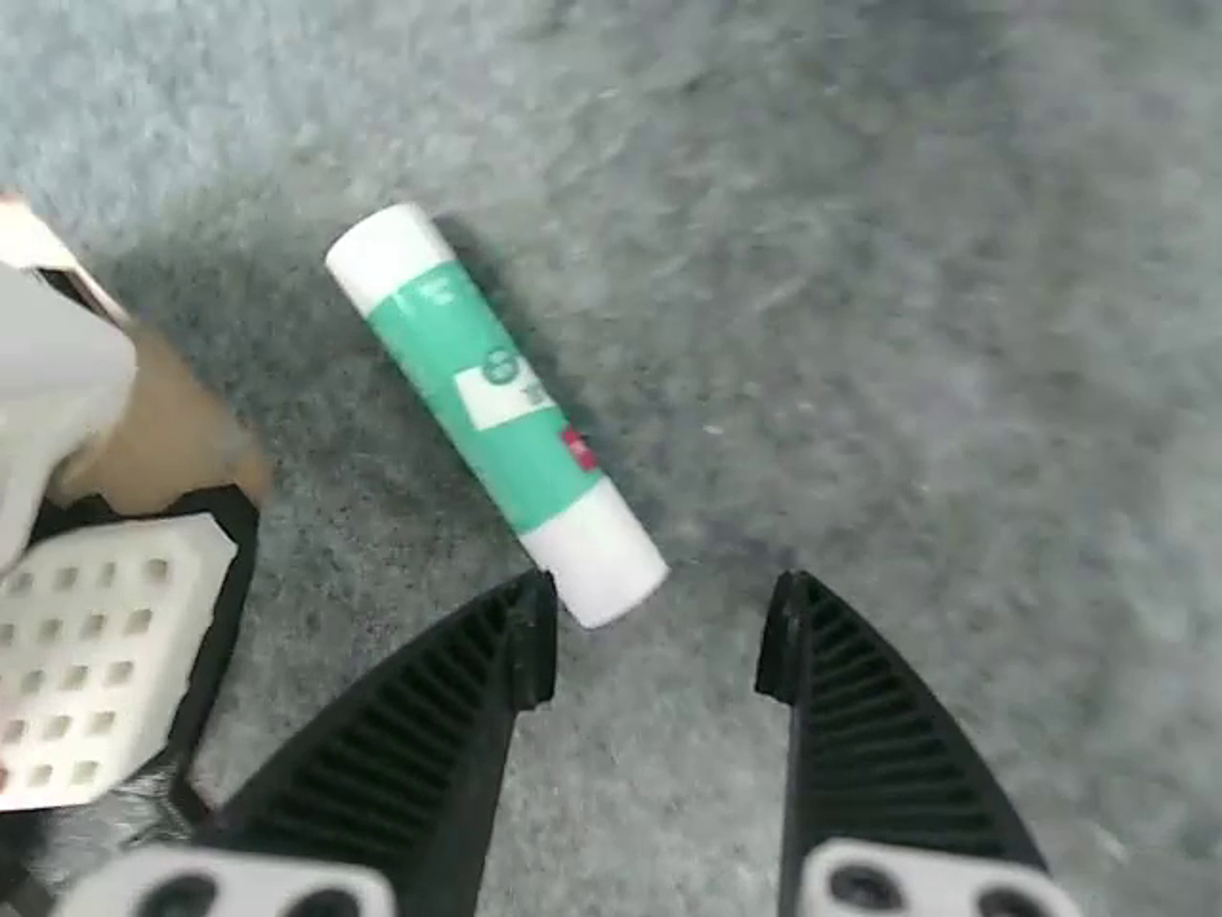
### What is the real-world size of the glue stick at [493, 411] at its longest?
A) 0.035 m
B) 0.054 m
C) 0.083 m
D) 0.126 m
C) 0.083 m

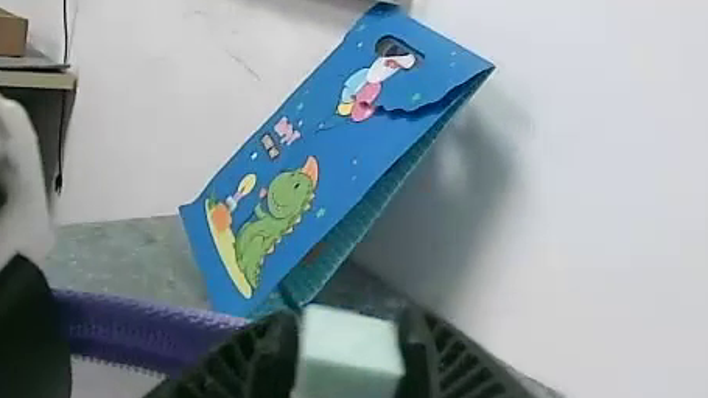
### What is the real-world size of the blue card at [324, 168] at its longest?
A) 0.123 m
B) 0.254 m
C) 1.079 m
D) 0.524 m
B) 0.254 m

